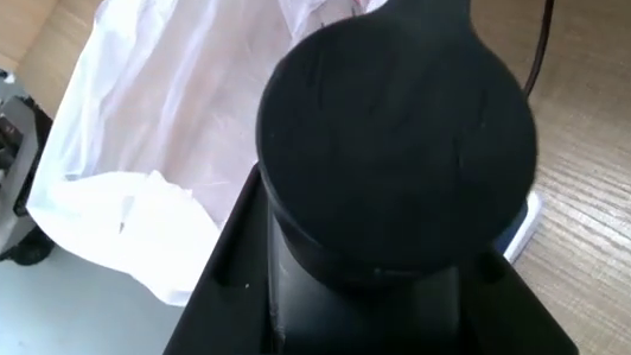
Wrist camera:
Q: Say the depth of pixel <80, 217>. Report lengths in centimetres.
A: 30.0 centimetres, roughly.
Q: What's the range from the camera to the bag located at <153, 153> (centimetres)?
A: Depth: 39.6 centimetres.
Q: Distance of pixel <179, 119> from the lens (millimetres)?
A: I'd say 403 millimetres.
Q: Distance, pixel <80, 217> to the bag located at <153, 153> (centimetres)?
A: About 11.3 centimetres, straight-line.
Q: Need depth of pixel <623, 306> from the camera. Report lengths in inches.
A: Maybe 9.3 inches.
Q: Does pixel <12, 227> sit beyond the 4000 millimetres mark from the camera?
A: No.
